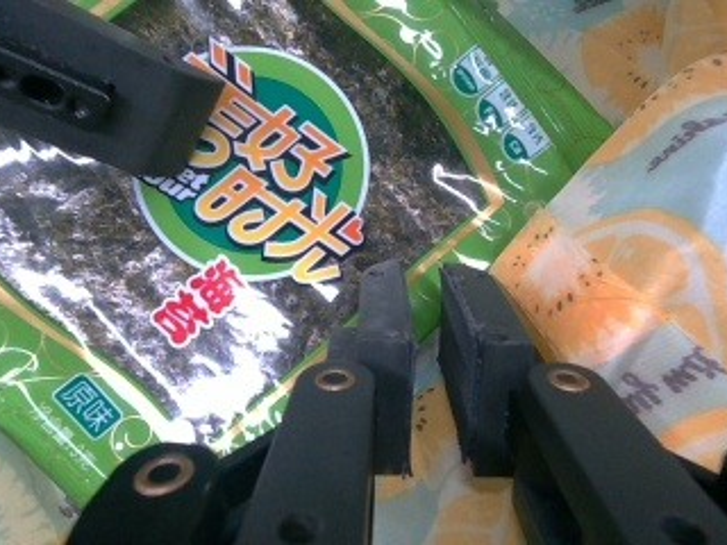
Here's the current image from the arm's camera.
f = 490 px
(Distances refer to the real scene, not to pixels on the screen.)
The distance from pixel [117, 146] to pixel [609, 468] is 95 millimeters.
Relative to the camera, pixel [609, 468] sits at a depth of 49 millimeters.
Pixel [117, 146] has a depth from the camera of 94 millimeters.
